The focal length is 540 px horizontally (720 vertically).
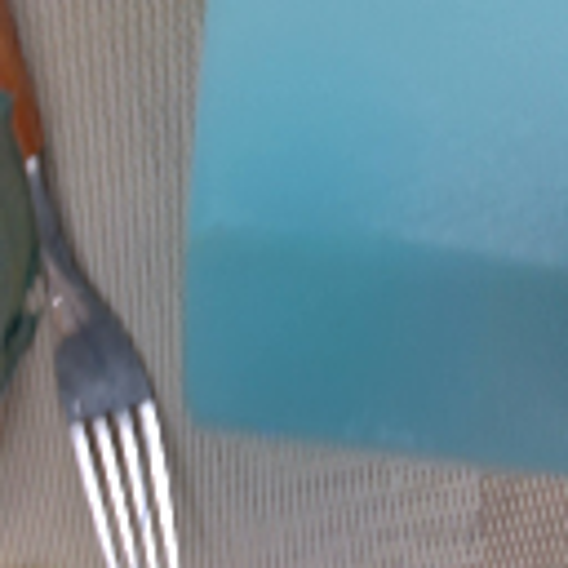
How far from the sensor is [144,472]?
0.514 feet

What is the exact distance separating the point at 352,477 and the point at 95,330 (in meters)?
0.078

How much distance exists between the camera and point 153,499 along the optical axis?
0.523 ft

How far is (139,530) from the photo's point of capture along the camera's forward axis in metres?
0.163

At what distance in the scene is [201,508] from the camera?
6.37 inches

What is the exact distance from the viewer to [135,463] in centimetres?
15.5

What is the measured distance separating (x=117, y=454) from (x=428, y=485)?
0.089 meters

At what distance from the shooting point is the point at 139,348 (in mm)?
144

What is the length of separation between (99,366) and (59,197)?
35mm

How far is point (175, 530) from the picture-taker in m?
0.164

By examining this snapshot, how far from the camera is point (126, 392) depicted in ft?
0.483

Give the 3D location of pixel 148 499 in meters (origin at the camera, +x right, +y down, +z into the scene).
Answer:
(-0.040, 0.046, 0.159)

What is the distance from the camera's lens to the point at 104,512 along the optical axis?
0.528 ft

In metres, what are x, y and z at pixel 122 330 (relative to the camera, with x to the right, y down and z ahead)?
(-0.042, 0.008, 0.142)

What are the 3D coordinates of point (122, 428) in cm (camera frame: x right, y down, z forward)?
(-4.5, 2.9, 15.1)

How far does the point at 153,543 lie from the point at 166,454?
2.5 centimetres
